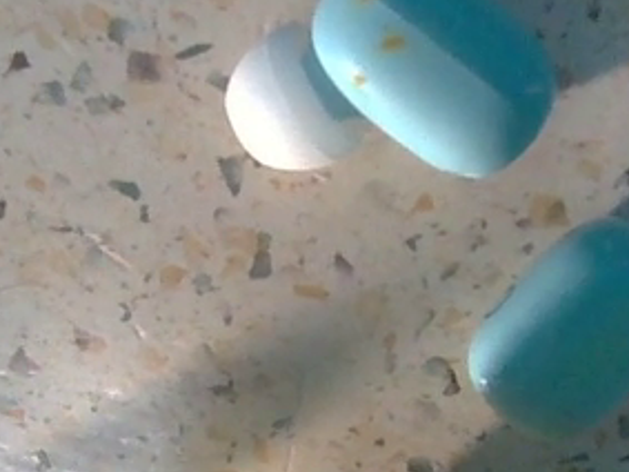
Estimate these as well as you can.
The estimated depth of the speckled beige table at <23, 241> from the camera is 3.5in.
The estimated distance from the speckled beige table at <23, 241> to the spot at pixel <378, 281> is 1.4in.
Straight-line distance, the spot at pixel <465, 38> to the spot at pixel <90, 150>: 1.5in.
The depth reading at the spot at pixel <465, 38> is 2.7in.
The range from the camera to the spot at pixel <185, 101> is 3.3in.
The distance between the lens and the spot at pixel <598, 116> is 3.2in.
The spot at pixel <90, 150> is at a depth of 3.4in.
